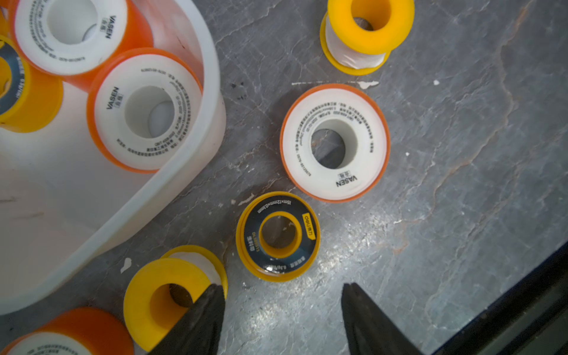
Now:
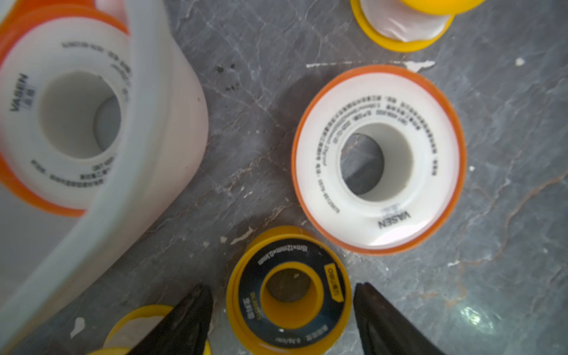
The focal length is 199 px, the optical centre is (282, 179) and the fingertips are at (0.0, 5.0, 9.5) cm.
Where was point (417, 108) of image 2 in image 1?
[359, 110]
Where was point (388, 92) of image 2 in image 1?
[341, 100]
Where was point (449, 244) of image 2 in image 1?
[394, 207]
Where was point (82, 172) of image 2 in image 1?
[148, 147]
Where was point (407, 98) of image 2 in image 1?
[353, 104]
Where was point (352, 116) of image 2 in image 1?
[318, 114]
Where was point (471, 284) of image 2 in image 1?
[411, 237]
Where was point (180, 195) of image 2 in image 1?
[203, 170]
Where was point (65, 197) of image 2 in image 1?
[136, 162]
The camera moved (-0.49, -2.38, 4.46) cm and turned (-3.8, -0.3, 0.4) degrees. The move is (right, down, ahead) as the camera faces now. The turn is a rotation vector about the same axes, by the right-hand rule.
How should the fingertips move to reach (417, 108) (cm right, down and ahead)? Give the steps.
Same point in image 1: (359, 110)
Lens distortion: small
Without the rotation = (359, 110) rotated by (3.8, 0.3, -0.4) degrees = (362, 94)
Parallax in x = 362 - 417 = -55 px
Pixels from centre = 362 - 282 = 80 px
Depth = (focal length · move right - pixels from centre · move ahead) / parallax = (199 · (-0.49) - 80 · 4.46) / (-55) = (-97.51 - 356.8) / (-55) = -454.31 / (-55) = 8.3 cm
Right of the camera = (x - centre x) · depth / focal length = (417 - 282) · 8.3 / 199 = 5.6 cm
Down from the camera = (y - centre y) · depth / focal length = (108 - 179) · 8.3 / 199 = -3.0 cm
From the fingertips = (right, down, depth) - fingertips = (5.6, -3.0, 8.3) - (0.0, 5.0, 9.5) = (5.6, -8.0, -1.2) cm
Between the fingers? no
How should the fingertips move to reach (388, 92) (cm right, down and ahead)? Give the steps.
Same point in image 1: (341, 100)
Lens distortion: small
Without the rotation = (341, 100) rotated by (3.8, 0.3, -0.4) degrees = (343, 84)
Parallax in x = 343 - 388 = -45 px
Pixels from centre = 343 - 282 = 61 px
Depth = (focal length · move right - pixels from centre · move ahead) / parallax = (199 · (-0.49) - 61 · 4.46) / (-45) = (-97.51 - 272.06) / (-45) = -369.57 / (-45) = 8.2 cm
Right of the camera ≈ 4.4 cm
Down from the camera ≈ -3.4 cm
From the fingertips = (right, down, depth) - fingertips = (4.4, -3.4, 8.2) - (0.0, 5.0, 9.5) = (4.4, -8.4, -1.3) cm
Between the fingers? no
